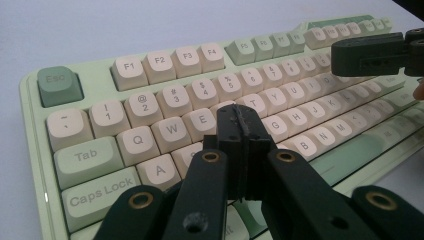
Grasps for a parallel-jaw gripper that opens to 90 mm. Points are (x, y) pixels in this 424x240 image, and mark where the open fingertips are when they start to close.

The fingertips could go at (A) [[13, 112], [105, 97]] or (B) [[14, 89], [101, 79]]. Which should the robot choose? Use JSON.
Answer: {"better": "B", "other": "slips"}

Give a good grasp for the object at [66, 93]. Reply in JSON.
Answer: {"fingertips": [[15, 97], [100, 81]]}

